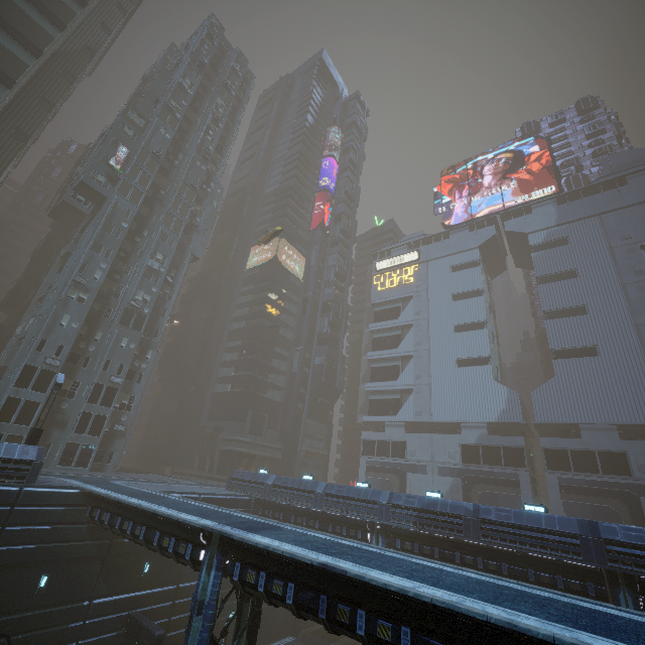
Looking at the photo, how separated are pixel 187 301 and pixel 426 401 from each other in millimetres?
47386

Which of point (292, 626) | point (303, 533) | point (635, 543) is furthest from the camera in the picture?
point (292, 626)

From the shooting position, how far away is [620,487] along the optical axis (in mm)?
35312

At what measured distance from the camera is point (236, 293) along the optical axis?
64.6 meters

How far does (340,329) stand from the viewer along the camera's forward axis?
218 ft

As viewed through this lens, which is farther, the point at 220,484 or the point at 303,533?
the point at 220,484

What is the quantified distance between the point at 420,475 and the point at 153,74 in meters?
81.5

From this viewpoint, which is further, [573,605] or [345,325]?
[345,325]

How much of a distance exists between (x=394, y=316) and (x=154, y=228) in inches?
1681

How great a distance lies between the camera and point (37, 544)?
18.4 meters

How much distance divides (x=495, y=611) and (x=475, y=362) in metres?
46.4

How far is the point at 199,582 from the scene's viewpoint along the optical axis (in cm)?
1310

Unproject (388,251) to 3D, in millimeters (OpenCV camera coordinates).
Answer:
(14315, -15408, 69938)

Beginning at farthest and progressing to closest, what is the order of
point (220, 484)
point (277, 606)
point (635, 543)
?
point (220, 484) → point (635, 543) → point (277, 606)

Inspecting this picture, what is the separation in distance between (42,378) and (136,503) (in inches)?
883

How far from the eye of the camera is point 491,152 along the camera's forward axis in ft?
211

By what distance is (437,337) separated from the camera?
5475 cm

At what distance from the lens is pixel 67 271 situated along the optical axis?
35094 mm

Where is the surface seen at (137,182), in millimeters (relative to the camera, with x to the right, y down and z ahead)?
(-23690, -17881, 41312)

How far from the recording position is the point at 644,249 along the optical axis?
43375mm

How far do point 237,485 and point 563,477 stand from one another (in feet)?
124

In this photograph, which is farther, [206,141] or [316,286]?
[316,286]

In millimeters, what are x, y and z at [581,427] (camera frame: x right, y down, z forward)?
(31436, 12807, 39219)
